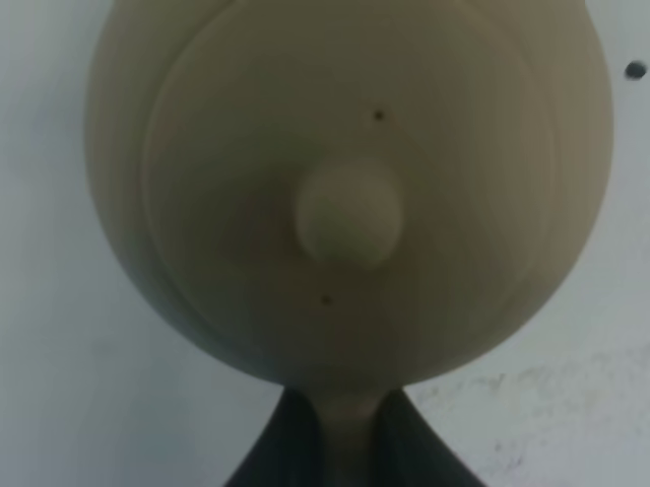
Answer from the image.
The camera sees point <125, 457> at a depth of 22.5 centimetres.
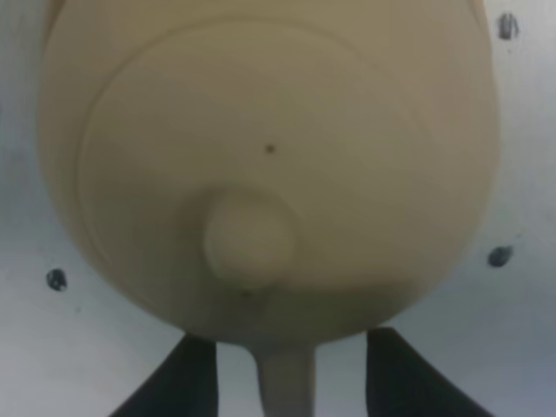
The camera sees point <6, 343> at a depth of 18.7 centimetres.
